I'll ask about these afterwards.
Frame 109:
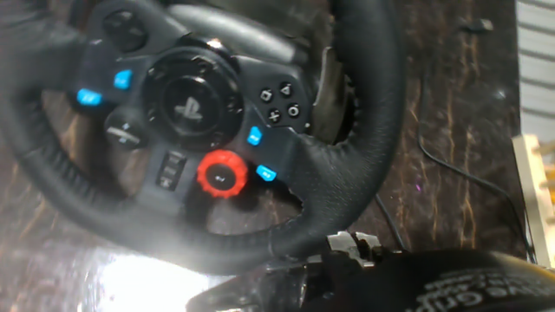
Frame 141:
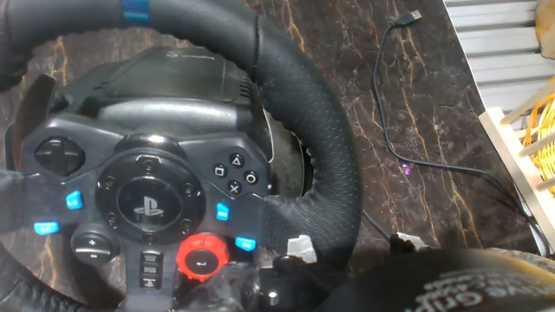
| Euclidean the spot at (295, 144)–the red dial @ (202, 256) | 102 millimeters. |
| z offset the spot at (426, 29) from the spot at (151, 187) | 289 millimeters. |
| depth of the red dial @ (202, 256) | 267 millimeters. |
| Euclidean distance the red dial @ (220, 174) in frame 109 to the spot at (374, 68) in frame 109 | 126 millimeters. |
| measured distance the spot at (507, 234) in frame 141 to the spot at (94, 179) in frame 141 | 420 millimeters. |
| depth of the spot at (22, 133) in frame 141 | 262 millimeters. |
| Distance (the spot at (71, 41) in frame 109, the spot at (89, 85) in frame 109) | 30 millimeters. |
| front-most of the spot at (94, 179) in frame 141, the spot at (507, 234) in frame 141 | The spot at (94, 179) in frame 141. |
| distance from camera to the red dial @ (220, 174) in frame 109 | 276 millimeters. |
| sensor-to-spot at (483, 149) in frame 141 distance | 475 millimeters. |
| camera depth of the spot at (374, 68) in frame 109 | 221 millimeters. |
